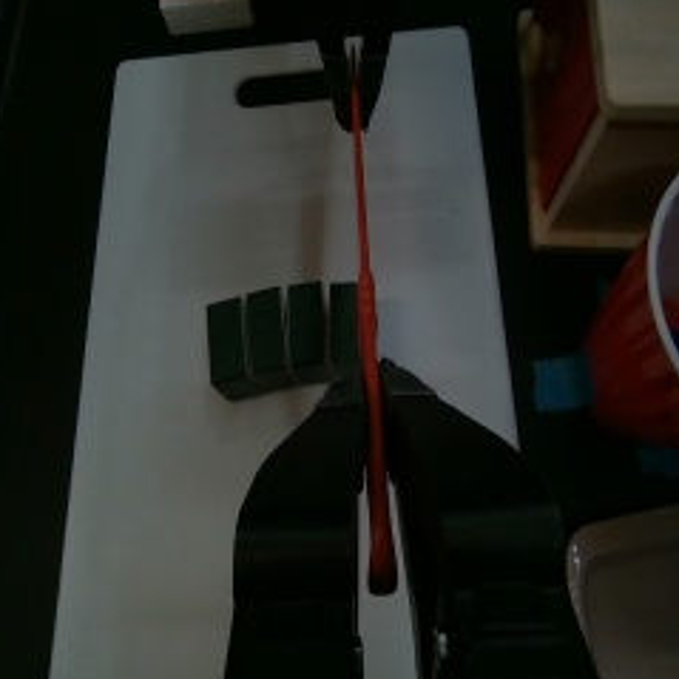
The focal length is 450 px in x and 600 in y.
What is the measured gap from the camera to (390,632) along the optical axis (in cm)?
24.8

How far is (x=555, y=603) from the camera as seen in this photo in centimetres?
6.9

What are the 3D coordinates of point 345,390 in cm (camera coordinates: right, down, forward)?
(0.2, 1.0, 11.5)

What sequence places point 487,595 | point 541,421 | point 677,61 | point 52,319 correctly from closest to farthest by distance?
point 487,595 < point 677,61 < point 541,421 < point 52,319

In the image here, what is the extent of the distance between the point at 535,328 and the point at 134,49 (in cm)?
36.1

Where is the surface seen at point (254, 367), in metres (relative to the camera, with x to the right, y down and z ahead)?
(-0.048, 0.012, 0.255)

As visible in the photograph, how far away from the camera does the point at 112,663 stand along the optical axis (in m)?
0.255

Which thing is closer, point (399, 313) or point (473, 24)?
point (399, 313)

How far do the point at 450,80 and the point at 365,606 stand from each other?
11.38 inches

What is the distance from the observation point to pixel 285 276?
31.0cm

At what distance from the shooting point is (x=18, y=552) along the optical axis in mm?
276

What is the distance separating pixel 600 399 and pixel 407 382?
0.633 ft

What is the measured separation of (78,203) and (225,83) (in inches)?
5.25

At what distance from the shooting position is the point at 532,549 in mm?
70

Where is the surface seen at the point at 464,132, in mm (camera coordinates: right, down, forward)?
(94, -117, 330)

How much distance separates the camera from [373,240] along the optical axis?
313 mm

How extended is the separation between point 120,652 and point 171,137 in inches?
10.61

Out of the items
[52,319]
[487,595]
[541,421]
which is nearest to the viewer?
[487,595]

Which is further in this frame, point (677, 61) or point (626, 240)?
point (626, 240)

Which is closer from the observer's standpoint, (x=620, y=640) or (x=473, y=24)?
(x=620, y=640)

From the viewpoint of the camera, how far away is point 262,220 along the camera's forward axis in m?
0.323

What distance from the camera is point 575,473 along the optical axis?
10.34 inches

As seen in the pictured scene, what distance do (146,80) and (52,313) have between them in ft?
0.525
